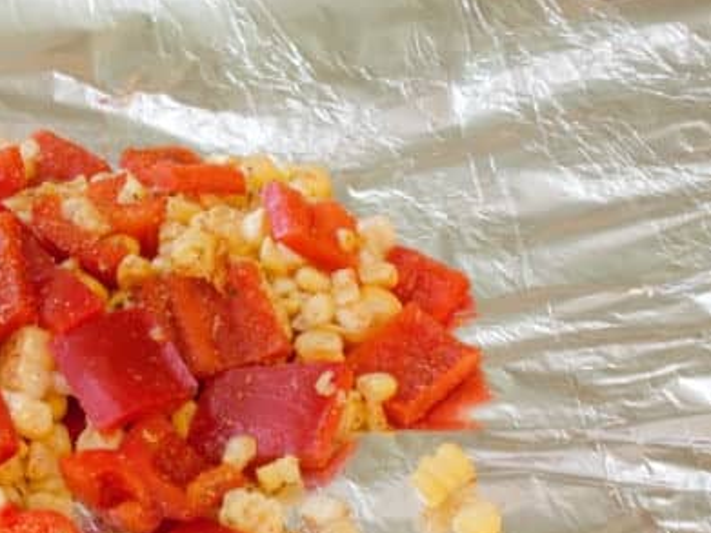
In this photo, of the surface at x=506, y=93 and the vegetable mixture at x=66, y=379, the one closer to the camera is the vegetable mixture at x=66, y=379.
The red bell pepper piece at x=271, y=412 appears at a camera distance of 406 millimeters.
Along the camera's viewing axis, the surface at x=622, y=170 is 466 millimeters out.
The distance between the lens and the surface at x=10, y=10 is 527 millimeters.
Looking through the camera, the surface at x=495, y=388 is about 419 millimeters away.
